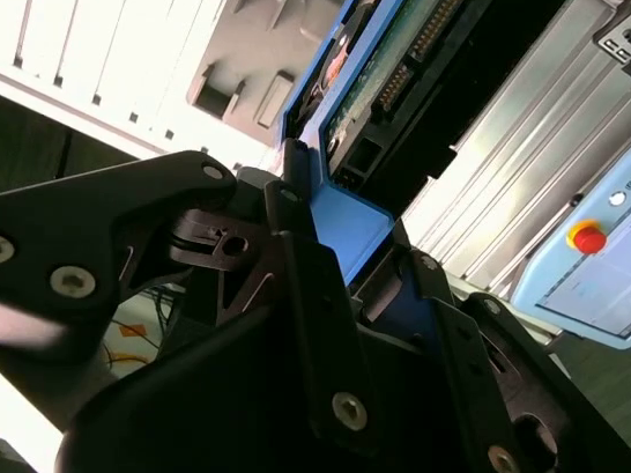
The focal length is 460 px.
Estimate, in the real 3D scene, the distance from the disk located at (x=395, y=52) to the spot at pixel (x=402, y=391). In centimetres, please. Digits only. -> 9.2
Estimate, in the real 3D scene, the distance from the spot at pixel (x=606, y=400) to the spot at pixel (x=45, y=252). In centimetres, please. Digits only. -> 246.1
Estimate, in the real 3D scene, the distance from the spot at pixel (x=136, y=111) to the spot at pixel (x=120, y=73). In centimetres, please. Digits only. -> 4.0
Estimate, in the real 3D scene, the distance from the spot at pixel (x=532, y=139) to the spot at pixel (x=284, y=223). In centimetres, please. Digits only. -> 46.7
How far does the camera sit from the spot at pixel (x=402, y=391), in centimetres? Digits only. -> 8.6
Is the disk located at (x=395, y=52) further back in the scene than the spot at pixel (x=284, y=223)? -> Yes
